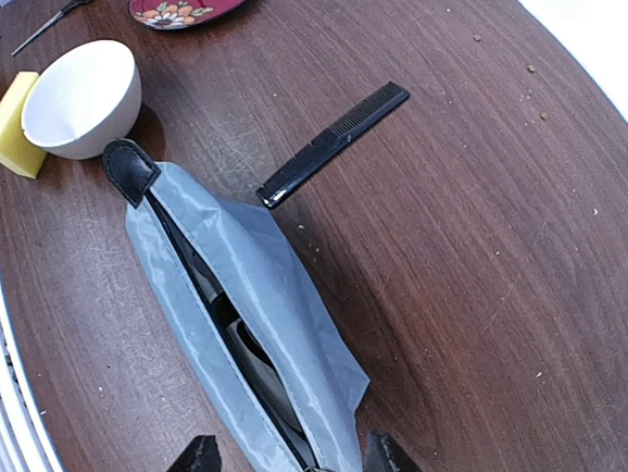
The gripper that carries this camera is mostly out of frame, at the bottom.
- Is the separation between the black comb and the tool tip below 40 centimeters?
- yes
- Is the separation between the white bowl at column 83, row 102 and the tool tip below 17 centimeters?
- no
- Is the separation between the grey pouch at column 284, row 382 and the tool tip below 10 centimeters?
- yes
